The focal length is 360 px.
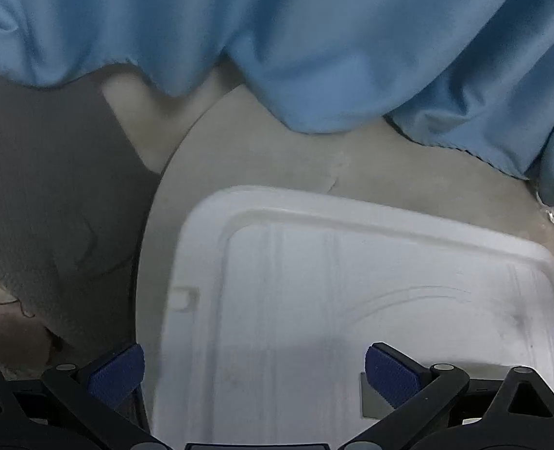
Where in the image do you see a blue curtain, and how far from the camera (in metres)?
(262, 20), 0.570 metres

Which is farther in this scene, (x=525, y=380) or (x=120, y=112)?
(x=120, y=112)

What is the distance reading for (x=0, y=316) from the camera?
0.609 m

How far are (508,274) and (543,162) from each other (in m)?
0.646

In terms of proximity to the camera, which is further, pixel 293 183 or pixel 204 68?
pixel 204 68

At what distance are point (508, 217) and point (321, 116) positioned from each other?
1.378 ft

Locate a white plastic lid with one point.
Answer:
(359, 292)

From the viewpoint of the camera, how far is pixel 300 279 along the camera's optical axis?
0.205 metres

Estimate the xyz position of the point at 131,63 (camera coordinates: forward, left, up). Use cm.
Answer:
(63.5, 27.7, 32.4)

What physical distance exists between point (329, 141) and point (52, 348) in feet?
2.450

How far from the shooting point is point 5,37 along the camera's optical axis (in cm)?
39.4

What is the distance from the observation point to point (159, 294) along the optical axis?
0.359 m

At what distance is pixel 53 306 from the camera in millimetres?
566

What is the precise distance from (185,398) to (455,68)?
0.664 m

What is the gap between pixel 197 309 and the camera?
0.186 meters

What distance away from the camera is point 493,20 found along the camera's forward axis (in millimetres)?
481

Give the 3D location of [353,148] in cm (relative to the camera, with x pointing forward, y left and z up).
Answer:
(59.2, -12.7, 12.7)

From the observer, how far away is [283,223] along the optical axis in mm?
228

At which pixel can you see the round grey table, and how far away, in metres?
(310, 161), 0.542 metres

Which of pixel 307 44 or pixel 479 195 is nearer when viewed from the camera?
pixel 307 44
